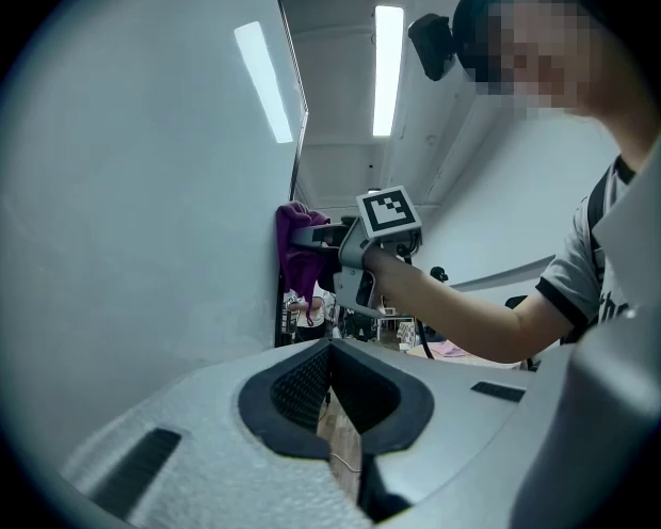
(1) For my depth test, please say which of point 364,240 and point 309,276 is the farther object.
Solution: Point 309,276.
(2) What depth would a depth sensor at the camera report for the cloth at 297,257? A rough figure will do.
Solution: 0.24 m.
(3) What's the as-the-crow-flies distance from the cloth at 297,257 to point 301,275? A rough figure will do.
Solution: 0.03 m.
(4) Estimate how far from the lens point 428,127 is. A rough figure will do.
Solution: 1.54 m.
